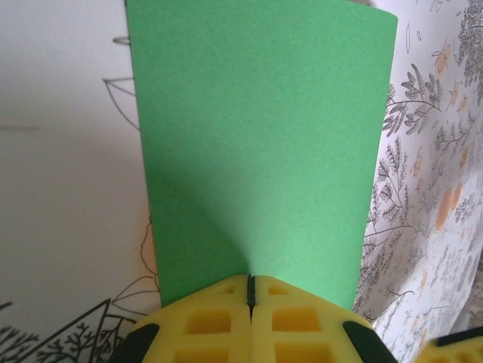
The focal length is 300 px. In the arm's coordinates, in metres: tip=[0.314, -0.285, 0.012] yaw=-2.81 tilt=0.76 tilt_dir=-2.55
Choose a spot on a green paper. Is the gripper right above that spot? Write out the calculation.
Green paper: at (262, 94)
Where the gripper would land: (245, 287)
Offset right in the image ≈ 0.008 m
Offset up in the image ≈ 0.060 m
Image right, in the arm's axes = (cos(yaw), sin(yaw)) = (cos(-2.81), sin(-2.81)) = (-0.946, -0.326)
Image up, in the arm's axes = (-sin(yaw), cos(yaw)) = (0.326, -0.946)
Move = offset right × image right + offset up × image up = 0.008 × (-0.946, -0.326) + 0.060 × (0.326, -0.946) = (0.012, -0.059) m
New position = tip + move = (0.314, -0.285) + (0.012, -0.059) = (0.326, -0.344) m
Length of the move = √(0.012² + (-0.059)²) = 0.060 m
Lined up (within 0.02 m)? 0.060 ≥ 0.02, so no
